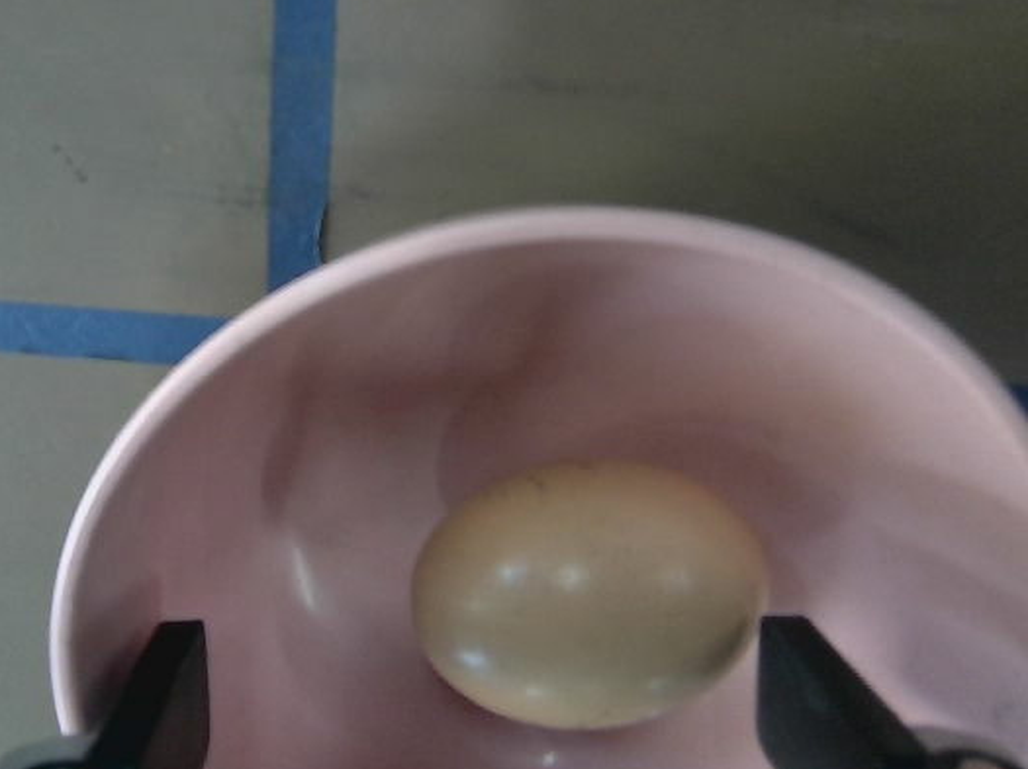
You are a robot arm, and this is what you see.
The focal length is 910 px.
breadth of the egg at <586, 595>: 5.4 cm
